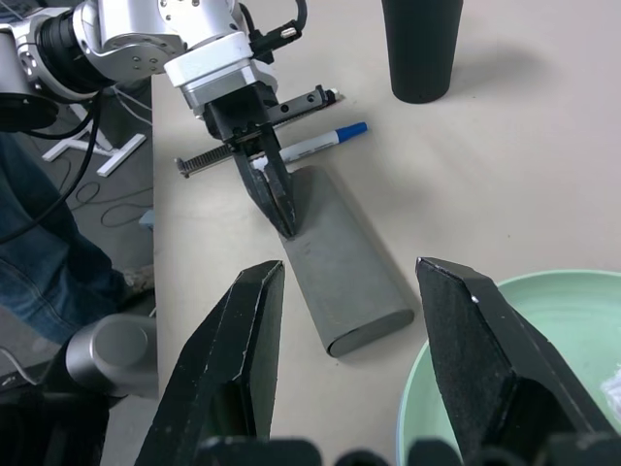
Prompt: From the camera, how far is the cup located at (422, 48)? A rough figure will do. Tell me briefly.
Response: It's about 34 cm away.

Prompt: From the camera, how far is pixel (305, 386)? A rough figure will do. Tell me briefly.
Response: It's about 24 cm away.

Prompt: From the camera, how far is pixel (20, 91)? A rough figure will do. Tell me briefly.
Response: It's about 30 cm away.

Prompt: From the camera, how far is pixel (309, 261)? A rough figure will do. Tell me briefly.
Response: It's about 27 cm away.

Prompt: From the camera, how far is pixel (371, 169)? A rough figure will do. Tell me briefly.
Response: It's about 34 cm away.

